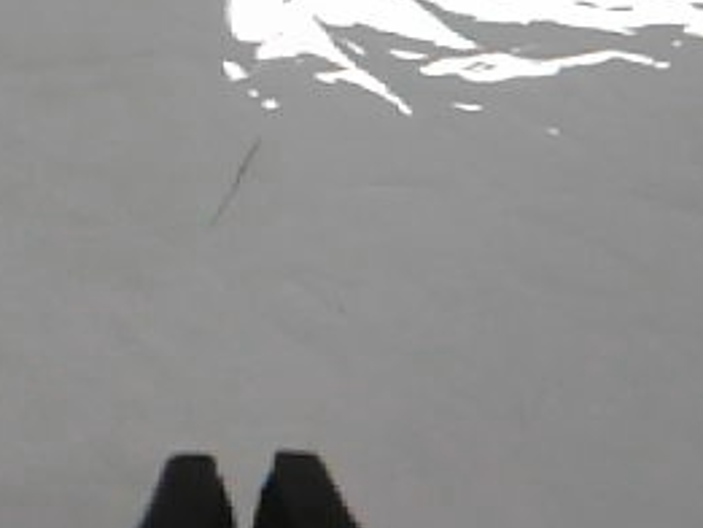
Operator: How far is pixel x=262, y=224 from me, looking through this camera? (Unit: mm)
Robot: The depth is 211 millimetres.
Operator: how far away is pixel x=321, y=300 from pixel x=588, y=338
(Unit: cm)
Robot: It comes to 4.1 centimetres.
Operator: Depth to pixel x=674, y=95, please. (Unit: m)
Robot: Somewhere near 0.225 metres.
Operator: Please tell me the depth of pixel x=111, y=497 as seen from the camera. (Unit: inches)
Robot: About 7.7 inches.
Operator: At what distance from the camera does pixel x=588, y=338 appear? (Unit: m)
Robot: Estimated at 0.210 metres.
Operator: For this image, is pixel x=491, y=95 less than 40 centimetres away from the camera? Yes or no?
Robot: Yes.
